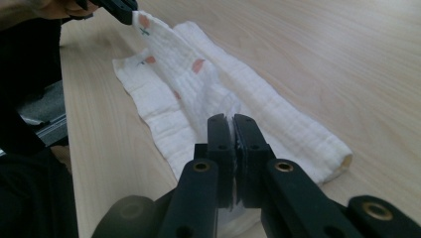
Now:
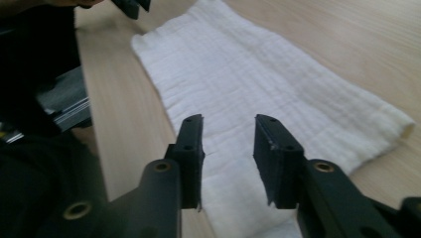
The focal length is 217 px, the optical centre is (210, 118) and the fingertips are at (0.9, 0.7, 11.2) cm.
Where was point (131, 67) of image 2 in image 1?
[110, 88]
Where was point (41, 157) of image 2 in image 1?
[17, 179]
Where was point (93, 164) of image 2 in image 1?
[68, 186]
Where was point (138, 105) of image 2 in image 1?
[113, 128]
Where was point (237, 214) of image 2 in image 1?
out of view
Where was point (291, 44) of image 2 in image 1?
[255, 73]
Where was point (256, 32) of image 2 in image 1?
[226, 60]
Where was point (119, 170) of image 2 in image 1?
[89, 194]
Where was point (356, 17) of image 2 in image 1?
[318, 46]
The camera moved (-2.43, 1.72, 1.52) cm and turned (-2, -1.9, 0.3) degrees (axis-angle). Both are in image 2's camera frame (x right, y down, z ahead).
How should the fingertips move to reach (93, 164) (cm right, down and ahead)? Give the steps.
In image 1: (68, 186)
Lens distortion: small, but the parallax is too slight for a reliable depth
Depth ≈ 27.2 cm
Right of the camera = (x - centre x) · depth / focal length = (93 - 210) · 27.2 / 217 = -14.7 cm
Down from the camera = (y - centre y) · depth / focal length = (164 - 118) · 27.2 / 217 = 5.8 cm
Offset = (right, down, depth) - fingertips = (-14.7, 5.8, 27.2) - (0.9, 0.7, 11.2) = (-15.6, 5.1, 16.0) cm
Between the fingers? no
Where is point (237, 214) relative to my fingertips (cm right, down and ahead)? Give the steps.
In image 1: out of view, so can't triangulate
Depth ≈ 14.2 cm
Right of the camera = (x - centre x) · depth / focal length = (237 - 210) · 14.2 / 217 = 1.8 cm
Down from the camera = (y - centre y) · depth / focal length = (214 - 118) · 14.2 / 217 = 6.3 cm
Offset = (right, down, depth) - fingertips = (1.8, 6.3, 14.2) - (0.9, 0.7, 11.2) = (0.9, 5.6, 3.0) cm
Between the fingers? no
